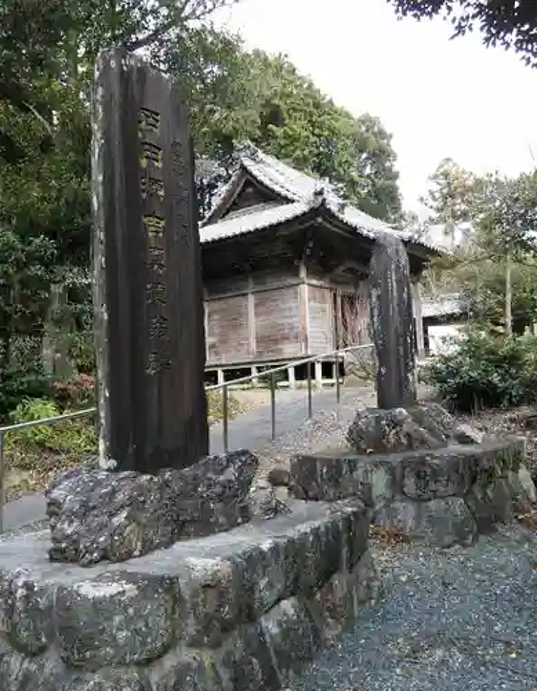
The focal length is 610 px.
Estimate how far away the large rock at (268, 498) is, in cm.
334.2
